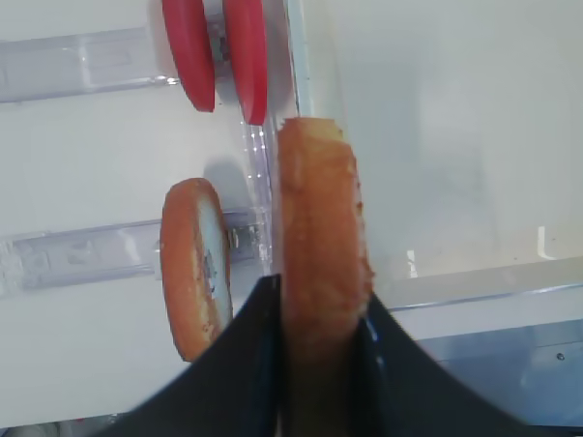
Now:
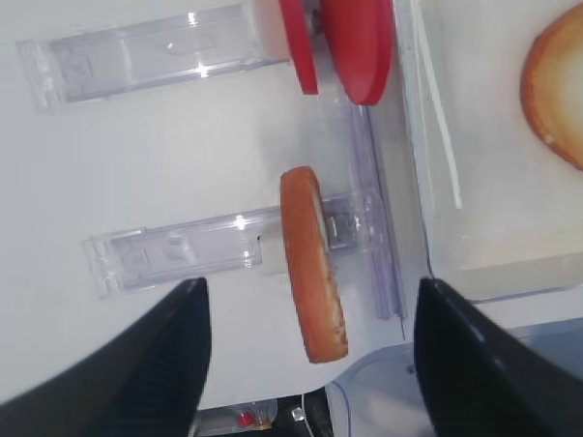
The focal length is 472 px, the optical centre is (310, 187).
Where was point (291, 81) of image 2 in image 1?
hidden
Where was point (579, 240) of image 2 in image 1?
[456, 261]
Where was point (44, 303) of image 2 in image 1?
out of view
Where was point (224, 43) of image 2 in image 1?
[136, 61]
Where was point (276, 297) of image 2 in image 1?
hidden
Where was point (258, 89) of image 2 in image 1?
[166, 105]
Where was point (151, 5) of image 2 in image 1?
[67, 21]
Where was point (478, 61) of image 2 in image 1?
[367, 95]
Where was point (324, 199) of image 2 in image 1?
[224, 212]
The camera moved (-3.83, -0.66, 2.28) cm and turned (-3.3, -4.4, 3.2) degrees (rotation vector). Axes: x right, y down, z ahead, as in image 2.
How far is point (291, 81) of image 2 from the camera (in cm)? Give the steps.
Same point in image 1: hidden, so can't triangulate
Estimated depth ≈ 26.7 cm
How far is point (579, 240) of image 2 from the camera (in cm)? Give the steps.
Same point in image 1: (456, 261)
Lens distortion: small
Corrected for the turn = (456, 261) rotated by (3.3, 4.4, -3.2) degrees = (499, 226)
Shift in x = 499 − 579 = -80 px
Pixels from centre = 499 − 310 = 189 px
Depth = (focal length × move right − pixels from centre × move ahead) / shift = (472 × (-3.83) − 189 × 2.28) / (-80) = (-1807.76 − 430.92) / (-80) = -2238.68 / (-80) = 28.0 cm
